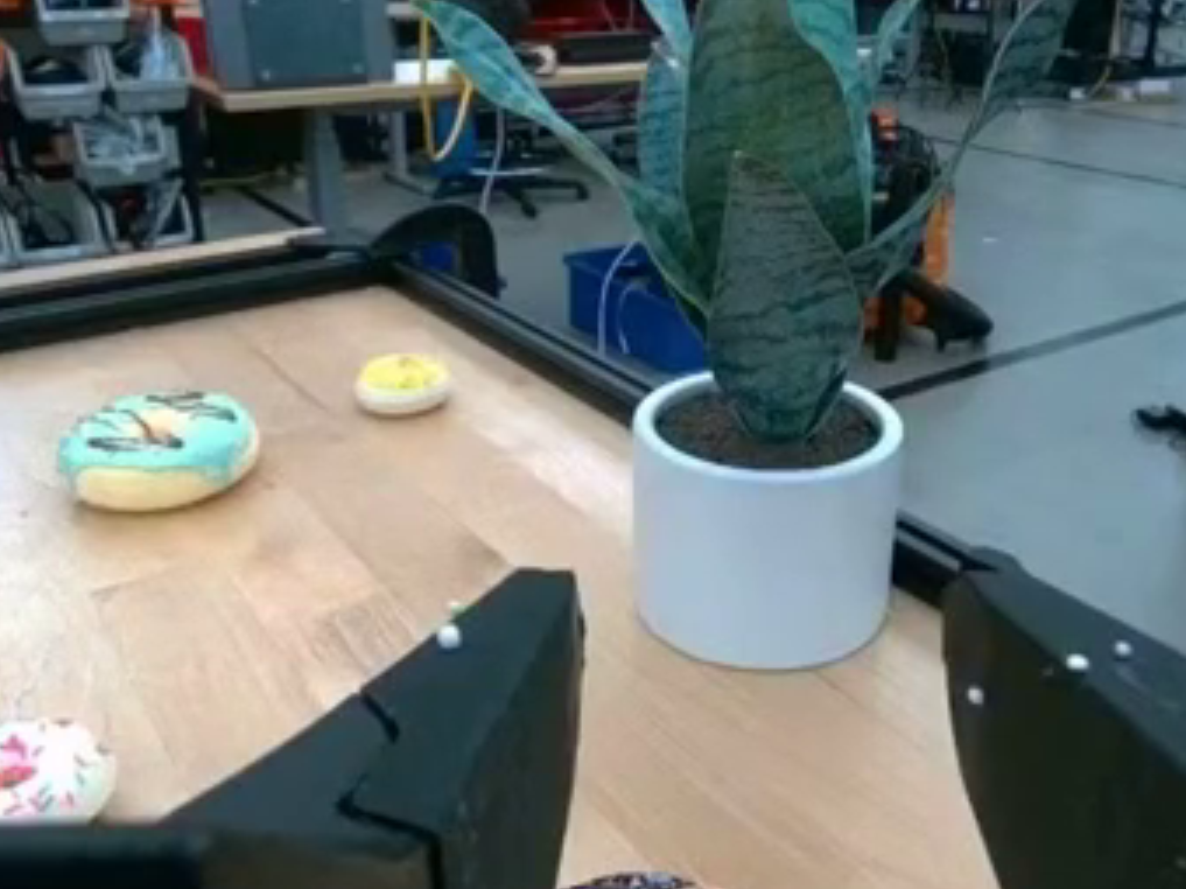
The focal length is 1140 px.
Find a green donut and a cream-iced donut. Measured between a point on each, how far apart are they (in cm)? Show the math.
Green donut: pixel (162, 449), depth ≈ 48.2 cm
Cream-iced donut: pixel (29, 775), depth ≈ 30.1 cm
Offset across the image ≈ 9.1 cm
Depth offset = 48.2 − 30.1 = 18.1 cm
Straight-line distance = √(offset across the image² + depth offset²) = √(9.1² + 18.1²) = 20.3 cm
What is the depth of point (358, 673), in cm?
38.3
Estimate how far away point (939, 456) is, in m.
2.47
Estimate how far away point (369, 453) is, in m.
0.54
